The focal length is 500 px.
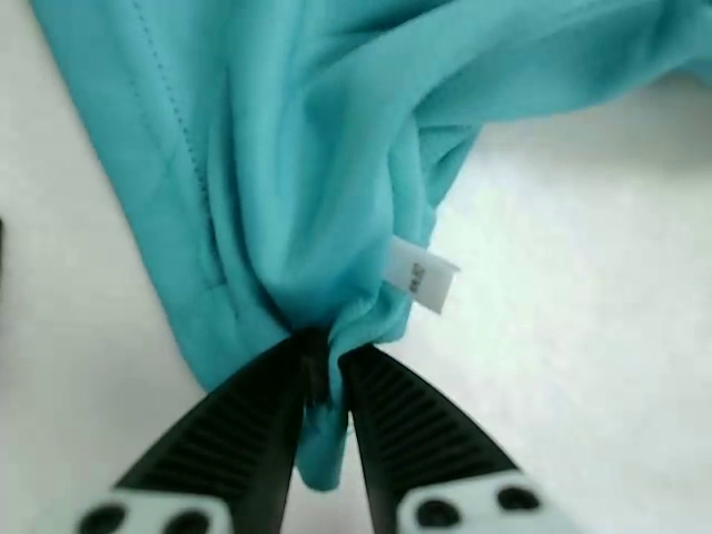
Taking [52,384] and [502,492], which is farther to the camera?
[52,384]

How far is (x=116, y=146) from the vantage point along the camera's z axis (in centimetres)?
11.9

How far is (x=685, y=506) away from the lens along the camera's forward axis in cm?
12.7

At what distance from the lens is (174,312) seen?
12.9 centimetres

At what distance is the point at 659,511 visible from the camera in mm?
128

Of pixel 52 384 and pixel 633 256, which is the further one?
pixel 52 384

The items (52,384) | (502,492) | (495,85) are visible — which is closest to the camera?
(502,492)

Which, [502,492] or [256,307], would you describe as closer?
[502,492]

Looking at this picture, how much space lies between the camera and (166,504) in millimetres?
72

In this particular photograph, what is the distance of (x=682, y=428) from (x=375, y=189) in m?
0.094

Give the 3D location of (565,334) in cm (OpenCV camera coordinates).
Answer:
(5.0, 1.5, 11.9)

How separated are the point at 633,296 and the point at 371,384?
63 millimetres

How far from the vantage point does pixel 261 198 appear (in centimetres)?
11.7

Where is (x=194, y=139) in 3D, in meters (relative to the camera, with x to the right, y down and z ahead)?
(-0.038, -0.031, 0.119)

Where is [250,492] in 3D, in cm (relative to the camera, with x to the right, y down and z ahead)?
(-1.7, 3.6, 8.0)

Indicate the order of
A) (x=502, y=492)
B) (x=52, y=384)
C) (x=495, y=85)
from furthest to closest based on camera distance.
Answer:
(x=52, y=384)
(x=495, y=85)
(x=502, y=492)

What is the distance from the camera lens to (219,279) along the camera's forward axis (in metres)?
0.127

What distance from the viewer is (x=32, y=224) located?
0.128 meters

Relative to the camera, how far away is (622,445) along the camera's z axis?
125mm

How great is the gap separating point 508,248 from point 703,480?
0.254 feet

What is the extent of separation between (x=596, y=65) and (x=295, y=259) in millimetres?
79

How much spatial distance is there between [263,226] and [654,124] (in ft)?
0.291

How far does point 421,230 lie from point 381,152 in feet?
0.068
